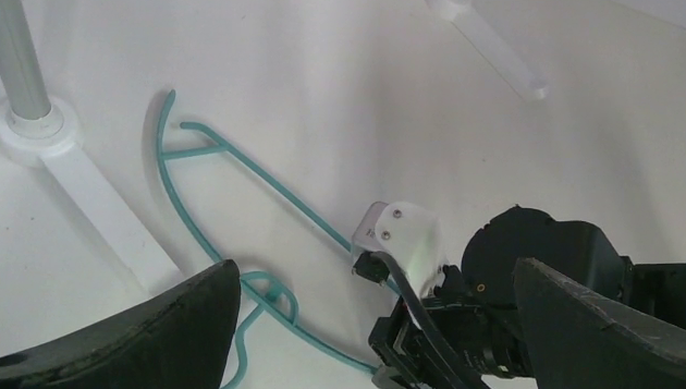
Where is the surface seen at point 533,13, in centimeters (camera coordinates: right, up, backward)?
(29.3, 27.8, -70.5)

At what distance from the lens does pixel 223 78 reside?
0.49 m

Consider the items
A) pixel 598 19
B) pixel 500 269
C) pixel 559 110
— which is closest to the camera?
pixel 500 269

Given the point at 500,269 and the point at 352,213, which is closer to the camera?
the point at 500,269

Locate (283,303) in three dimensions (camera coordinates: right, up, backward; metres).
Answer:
(-0.052, -0.097, -0.417)

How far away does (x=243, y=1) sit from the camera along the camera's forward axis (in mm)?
541

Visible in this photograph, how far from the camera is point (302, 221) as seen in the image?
454mm

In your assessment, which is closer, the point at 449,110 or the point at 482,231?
the point at 482,231

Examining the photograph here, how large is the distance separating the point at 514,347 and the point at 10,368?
0.25 metres

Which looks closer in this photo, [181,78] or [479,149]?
[181,78]

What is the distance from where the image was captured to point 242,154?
459 millimetres

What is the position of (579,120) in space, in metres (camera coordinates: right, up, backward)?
(0.337, 0.106, -0.641)

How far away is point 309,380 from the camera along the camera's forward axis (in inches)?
15.68

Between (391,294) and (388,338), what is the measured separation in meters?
0.15

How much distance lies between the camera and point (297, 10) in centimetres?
56.1

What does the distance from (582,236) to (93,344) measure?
7.83 inches

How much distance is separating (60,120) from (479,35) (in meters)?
0.50

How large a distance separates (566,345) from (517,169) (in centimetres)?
49.8

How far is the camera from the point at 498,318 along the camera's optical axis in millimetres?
232

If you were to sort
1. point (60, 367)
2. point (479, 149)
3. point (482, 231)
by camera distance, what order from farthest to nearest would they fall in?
point (479, 149) > point (482, 231) > point (60, 367)

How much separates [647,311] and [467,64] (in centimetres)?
44.2

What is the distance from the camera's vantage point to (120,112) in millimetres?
445

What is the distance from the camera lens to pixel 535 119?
61.2 cm
